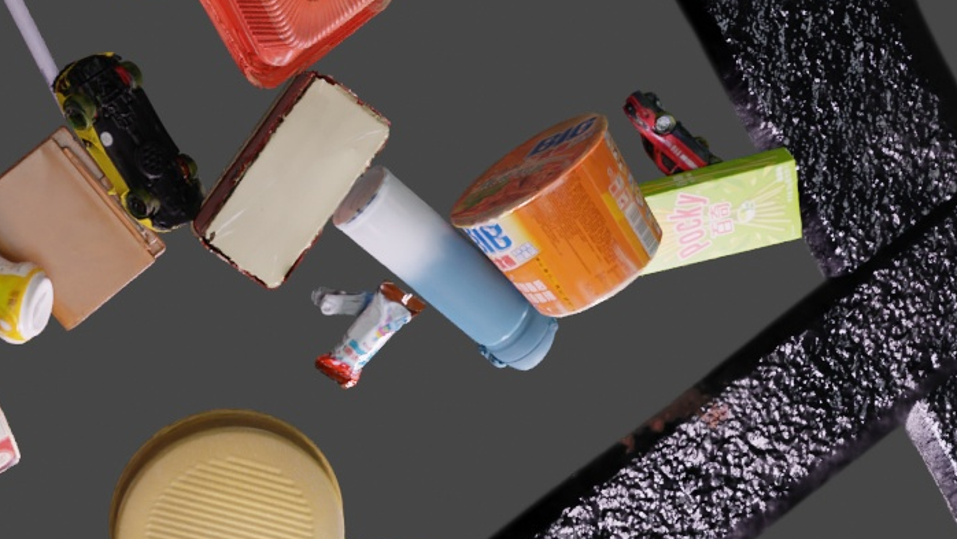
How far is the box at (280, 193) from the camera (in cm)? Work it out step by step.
Opposite edges: (353, 91), (227, 264)
True span ≈ 17.2 cm
Span in pixels = √((353 − 227)² + (264 − 91)²) = 214 px
Focal length ≈ 1260 px
Depth = focal length × true span / span in pixels = 1260 × 17.2 / 214 = 101.3 cm
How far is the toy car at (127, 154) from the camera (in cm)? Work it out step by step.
Opposite edges: (81, 58), (180, 227)
True span ≈ 15.4 cm
Span in pixels = √((180 − 81)² + (227 − 58)²) = 196 px
Depth = focal length × true span / span in pixels = 1260 × 15.4 / 196 = 99.0 cm
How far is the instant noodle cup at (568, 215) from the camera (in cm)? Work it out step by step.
Opposite edges: (450, 222), (606, 117)
True span ≈ 15.3 cm
Span in pixels = √((606 − 450)² + (222 − 117)²) = 188 px
Depth = focal length × true span / span in pixels = 1260 × 15.3 / 188 = 102.5 cm
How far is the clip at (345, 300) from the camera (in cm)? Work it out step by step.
Opposite edges: (310, 296), (372, 301)
True span ≈ 5.3 cm
Span in pixels = √((372 − 310)² + (301 − 296)²) = 62 px
Depth = focal length × true span / span in pixels = 1260 × 5.3 / 62 = 107.7 cm
